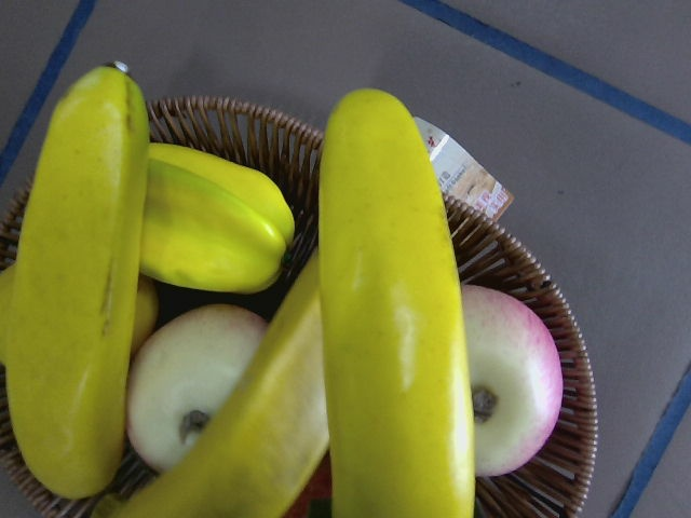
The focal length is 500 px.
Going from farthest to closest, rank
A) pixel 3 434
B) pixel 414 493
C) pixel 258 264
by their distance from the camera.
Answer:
1. pixel 3 434
2. pixel 258 264
3. pixel 414 493

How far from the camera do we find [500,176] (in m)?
0.277

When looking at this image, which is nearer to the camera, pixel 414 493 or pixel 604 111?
pixel 414 493

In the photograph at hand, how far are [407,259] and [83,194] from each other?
0.414ft

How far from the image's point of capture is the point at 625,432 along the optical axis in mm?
272

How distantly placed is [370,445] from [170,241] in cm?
14.3

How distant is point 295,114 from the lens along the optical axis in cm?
28.4

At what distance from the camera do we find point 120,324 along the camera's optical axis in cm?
18.5

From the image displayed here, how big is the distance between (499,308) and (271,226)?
0.105 meters

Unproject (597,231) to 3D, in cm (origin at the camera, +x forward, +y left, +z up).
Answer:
(27.4, -13.8, 1.4)

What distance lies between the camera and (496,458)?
19.7 centimetres

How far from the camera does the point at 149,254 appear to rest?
0.218 m

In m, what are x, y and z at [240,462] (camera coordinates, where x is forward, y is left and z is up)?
(0.165, 0.035, -0.068)

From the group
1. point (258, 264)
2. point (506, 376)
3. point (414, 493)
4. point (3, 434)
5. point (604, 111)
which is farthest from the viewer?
point (604, 111)

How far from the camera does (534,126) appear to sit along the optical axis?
0.276m

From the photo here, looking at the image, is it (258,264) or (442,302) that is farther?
(258,264)

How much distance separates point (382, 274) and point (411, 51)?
20.5 centimetres

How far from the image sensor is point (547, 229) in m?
0.275

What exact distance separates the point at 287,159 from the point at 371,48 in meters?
0.086

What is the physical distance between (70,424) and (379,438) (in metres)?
0.128

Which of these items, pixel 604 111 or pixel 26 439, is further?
pixel 604 111

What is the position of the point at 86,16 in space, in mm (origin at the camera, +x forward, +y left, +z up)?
(292, 153, 142)

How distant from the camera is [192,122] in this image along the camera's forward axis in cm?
24.9
